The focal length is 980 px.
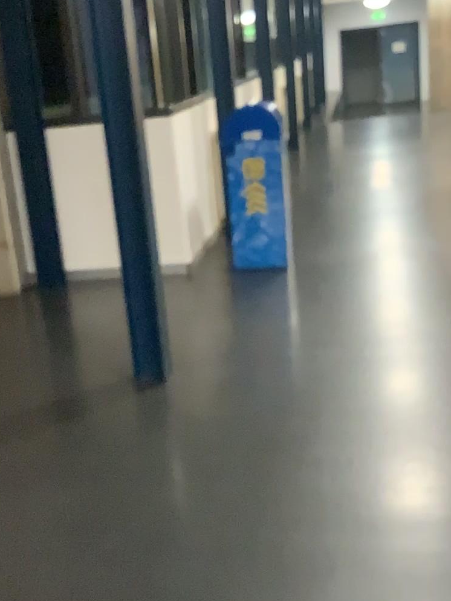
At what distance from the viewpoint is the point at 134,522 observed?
3.17 meters

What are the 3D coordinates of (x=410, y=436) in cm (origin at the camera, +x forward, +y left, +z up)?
(365, -68, -50)

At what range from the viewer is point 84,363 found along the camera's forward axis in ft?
15.8

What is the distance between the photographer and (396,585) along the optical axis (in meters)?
2.65

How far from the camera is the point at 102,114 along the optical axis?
4.31 meters

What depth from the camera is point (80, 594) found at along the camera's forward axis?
8.98 feet

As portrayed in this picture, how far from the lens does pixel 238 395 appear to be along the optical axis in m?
4.23

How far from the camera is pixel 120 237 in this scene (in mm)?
4374

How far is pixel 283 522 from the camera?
307 cm

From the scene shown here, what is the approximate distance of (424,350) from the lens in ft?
14.9

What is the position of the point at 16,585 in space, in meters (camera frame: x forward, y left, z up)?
(2.81, 0.62, -0.84)
